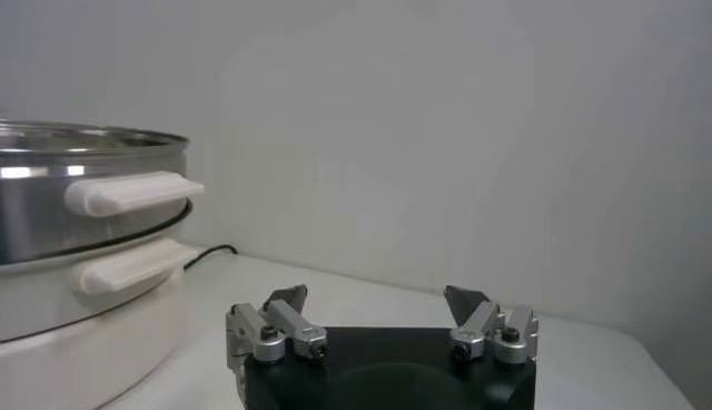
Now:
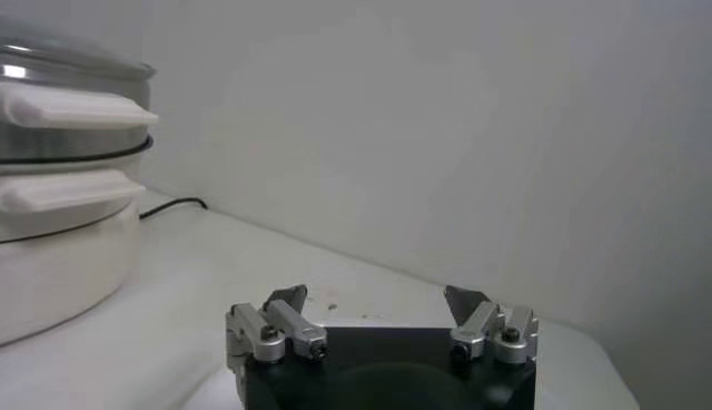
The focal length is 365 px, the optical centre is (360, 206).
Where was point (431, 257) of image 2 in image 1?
[459, 276]
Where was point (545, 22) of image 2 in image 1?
[539, 44]
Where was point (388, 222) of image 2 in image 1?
[414, 246]
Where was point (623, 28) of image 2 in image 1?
[614, 40]
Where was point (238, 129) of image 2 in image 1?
[259, 175]
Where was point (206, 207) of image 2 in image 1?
[236, 252]
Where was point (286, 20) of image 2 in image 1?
[294, 70]
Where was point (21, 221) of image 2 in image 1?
[98, 298]
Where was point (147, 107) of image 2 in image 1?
[187, 175]
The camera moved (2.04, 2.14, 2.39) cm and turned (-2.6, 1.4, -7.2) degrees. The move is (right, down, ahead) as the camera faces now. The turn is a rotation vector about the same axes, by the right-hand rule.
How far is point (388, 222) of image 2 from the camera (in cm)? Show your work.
In image 1: (414, 246)
Lens distortion: small
Corrected for the turn = (414, 246) rotated by (2.6, -1.4, 7.2) degrees = (400, 235)
Disparity in y = 235 − 222 = 13 px
Pixels from centre = 235 − 206 = 29 px
Depth = (focal length × move down − pixels from centre × move ahead) / disparity = (365 × 2.14 − 29 × 2.39) / 13 = (781.1 − 69.31) / 13 = 711.79 / 13 = 54.8 cm
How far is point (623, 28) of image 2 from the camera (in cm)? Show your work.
In image 1: (614, 40)
Lens distortion: small
Corrected for the turn = (614, 40) rotated by (2.6, -1.4, 7.2) degrees = (626, 56)
Disparity in y = 56 − 28 = 28 px
Pixels from centre = 56 − 206 = -150 px
Depth = (focal length × move down − pixels from centre × move ahead) / disparity = (365 × 2.14 − (-150) × 2.39) / 28 = (781.1 − (-358.5)) / 28 = 1139.6 / 28 = 40.7 cm
